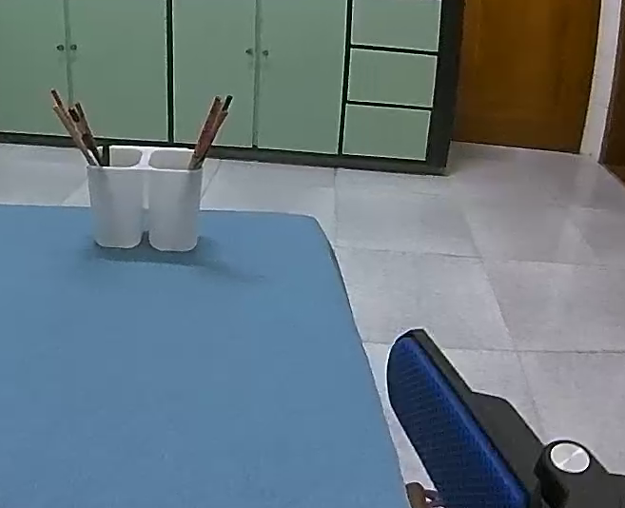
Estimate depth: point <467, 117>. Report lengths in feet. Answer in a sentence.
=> That's 9.7 ft.
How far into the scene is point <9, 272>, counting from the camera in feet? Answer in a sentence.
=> It's about 2.2 ft away.
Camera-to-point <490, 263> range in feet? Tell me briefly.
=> 6.2 ft from the camera.
